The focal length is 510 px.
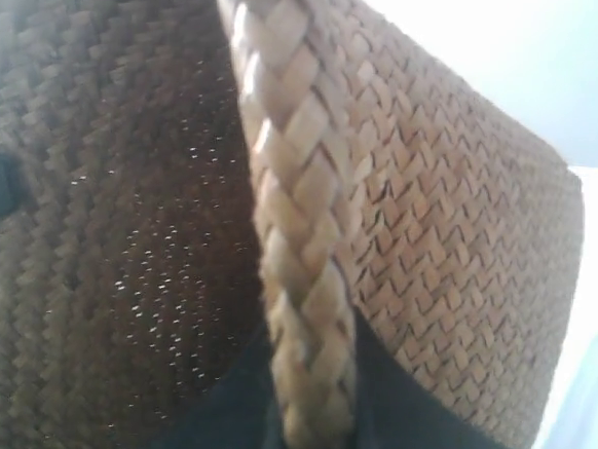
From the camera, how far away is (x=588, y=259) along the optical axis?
1.665ft

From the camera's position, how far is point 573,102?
2.174 feet

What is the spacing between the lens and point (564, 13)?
1.991 ft

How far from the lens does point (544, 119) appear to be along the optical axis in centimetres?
69.6

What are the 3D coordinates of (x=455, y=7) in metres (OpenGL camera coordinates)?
(0.214, 0.296, -0.681)

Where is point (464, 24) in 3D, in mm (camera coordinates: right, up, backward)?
(228, 276, -687)

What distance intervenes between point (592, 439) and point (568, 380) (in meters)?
0.05

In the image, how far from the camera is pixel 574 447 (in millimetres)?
369

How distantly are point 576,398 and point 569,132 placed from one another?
1.358ft

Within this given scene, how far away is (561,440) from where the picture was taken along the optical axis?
37.5 cm

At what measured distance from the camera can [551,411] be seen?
0.39 metres

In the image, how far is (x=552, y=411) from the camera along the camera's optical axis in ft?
1.29

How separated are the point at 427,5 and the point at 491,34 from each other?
0.322ft

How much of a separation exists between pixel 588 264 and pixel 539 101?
0.28 metres

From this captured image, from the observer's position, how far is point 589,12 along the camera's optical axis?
0.59m

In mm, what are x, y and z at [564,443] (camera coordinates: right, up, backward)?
(192, -158, -373)

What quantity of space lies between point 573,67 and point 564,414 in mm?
451
